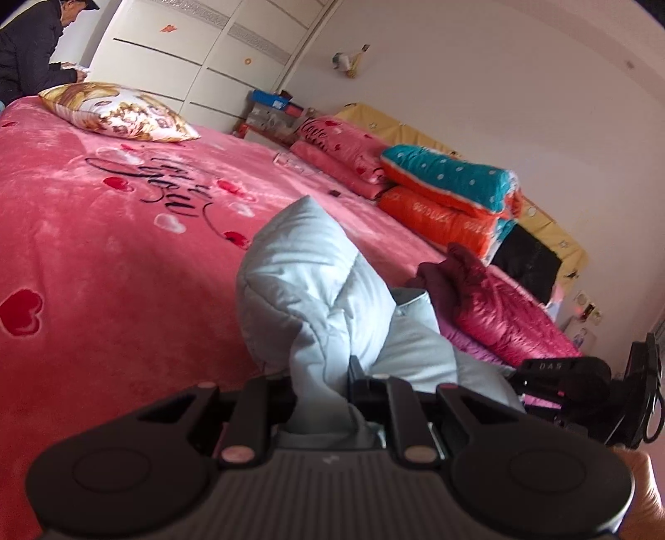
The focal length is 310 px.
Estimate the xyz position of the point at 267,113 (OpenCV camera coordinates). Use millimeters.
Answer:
(-505, -1422, 2150)

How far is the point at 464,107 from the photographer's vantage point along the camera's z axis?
64.23 inches

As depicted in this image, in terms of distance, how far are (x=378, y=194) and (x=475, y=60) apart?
1307 mm

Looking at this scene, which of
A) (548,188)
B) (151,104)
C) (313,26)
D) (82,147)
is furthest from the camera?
(313,26)

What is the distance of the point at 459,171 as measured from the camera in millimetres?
1188

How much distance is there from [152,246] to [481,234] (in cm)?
123.6

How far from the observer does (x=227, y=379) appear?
0.816 feet

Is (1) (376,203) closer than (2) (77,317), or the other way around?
(2) (77,317)

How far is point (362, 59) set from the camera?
76.23 inches

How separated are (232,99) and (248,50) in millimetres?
449

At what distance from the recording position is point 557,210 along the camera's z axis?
144.1 centimetres

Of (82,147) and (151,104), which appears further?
(151,104)

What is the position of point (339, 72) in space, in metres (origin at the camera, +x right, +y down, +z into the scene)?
(0.070, -1.771, 2.054)

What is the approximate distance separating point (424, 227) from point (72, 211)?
51.66 inches

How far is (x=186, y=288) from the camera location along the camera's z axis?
31.3 cm

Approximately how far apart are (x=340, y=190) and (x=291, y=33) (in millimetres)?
1906

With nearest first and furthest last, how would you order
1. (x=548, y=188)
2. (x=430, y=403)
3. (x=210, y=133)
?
(x=430, y=403)
(x=210, y=133)
(x=548, y=188)

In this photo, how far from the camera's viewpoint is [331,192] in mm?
1189

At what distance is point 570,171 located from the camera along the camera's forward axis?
1.349m

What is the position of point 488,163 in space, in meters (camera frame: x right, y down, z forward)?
(0.967, -0.798, 1.627)

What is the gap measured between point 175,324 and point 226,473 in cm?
24.7

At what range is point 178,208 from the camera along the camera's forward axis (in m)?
0.446

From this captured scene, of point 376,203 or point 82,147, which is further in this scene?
point 376,203
